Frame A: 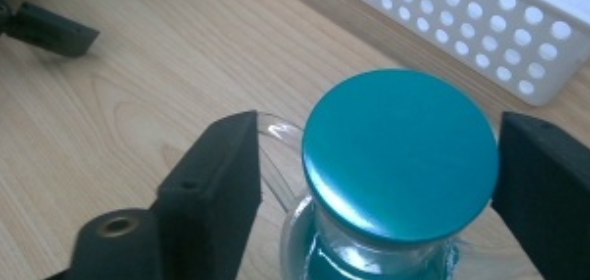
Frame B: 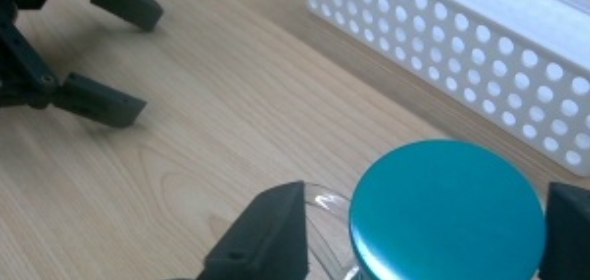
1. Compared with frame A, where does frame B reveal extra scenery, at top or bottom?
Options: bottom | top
top
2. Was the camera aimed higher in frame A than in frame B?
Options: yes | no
no
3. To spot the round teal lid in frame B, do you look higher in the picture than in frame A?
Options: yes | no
no
